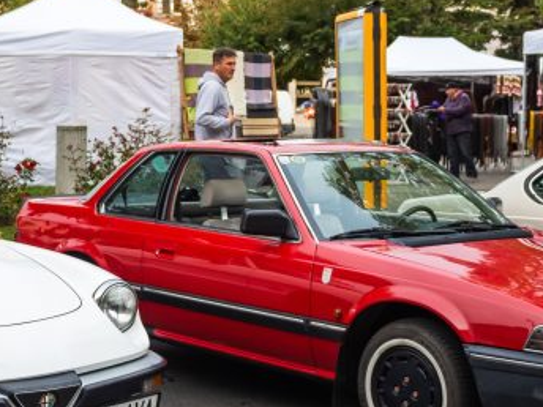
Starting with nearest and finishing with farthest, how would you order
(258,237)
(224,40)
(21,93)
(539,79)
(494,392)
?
(494,392)
(258,237)
(21,93)
(539,79)
(224,40)

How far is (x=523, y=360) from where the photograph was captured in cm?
493

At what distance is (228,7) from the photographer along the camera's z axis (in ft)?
128

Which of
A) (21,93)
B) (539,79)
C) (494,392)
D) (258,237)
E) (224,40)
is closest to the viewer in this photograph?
(494,392)

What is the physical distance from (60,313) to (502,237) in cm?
248

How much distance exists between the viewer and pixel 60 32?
1795cm

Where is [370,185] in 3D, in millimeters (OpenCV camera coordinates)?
(529, -100, 6420)

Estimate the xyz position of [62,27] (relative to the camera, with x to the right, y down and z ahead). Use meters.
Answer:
(-3.23, -2.72, 18.02)

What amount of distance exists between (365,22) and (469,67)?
15.7m

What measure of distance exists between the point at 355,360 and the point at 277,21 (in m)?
32.4

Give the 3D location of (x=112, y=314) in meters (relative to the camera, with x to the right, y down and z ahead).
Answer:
(-0.69, 0.48, 5.11)

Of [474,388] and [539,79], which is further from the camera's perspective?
[539,79]

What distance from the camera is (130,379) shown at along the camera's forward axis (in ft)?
15.7

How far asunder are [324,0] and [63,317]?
33.7 metres

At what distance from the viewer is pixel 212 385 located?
22.3ft

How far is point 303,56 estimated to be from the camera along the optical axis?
3763cm

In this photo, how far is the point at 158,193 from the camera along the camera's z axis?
6882 mm

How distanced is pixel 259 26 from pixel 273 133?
1833cm

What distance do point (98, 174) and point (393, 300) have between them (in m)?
8.64

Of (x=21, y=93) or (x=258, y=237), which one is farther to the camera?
(x=21, y=93)

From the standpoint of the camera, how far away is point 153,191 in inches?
272

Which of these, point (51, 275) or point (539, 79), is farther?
point (539, 79)

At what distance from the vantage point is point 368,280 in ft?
18.1
